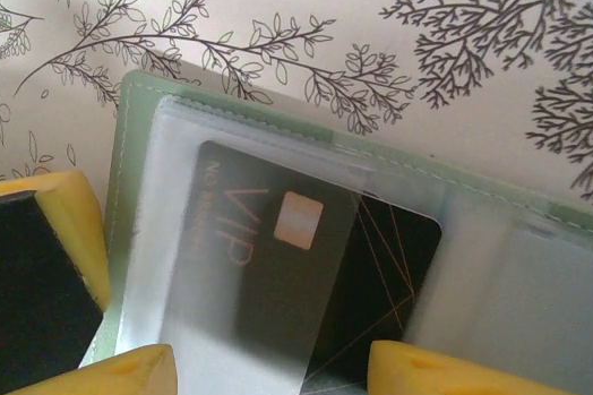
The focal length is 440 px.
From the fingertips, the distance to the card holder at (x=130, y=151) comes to 71 mm.
